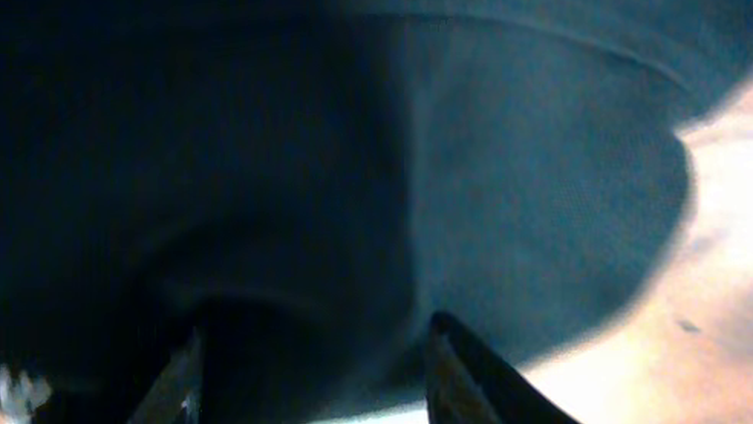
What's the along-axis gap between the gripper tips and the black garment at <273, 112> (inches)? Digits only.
1.1
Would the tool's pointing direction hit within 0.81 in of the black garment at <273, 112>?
no
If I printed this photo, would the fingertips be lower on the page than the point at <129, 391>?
no
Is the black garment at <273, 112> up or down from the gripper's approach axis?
up
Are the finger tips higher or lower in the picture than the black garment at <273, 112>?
lower
